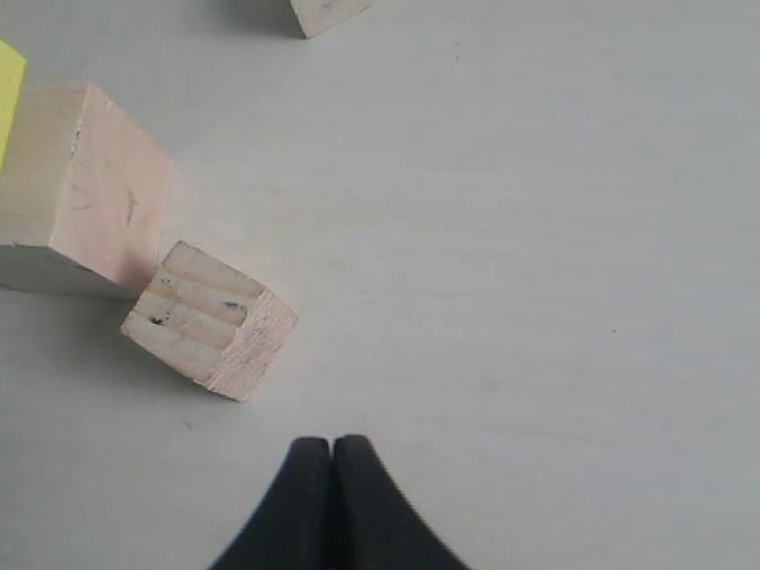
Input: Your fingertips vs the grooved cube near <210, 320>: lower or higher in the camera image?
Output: lower
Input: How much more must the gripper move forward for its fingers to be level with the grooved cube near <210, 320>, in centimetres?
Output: approximately 16.4 centimetres
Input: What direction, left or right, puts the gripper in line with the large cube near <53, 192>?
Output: left
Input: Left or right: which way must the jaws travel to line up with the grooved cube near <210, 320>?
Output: left
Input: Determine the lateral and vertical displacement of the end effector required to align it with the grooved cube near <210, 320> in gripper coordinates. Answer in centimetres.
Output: 4.8 centimetres left, 3.4 centimetres down
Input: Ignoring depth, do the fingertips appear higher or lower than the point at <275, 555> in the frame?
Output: higher
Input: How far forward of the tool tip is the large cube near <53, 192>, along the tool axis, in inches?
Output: approximately 7.3 inches
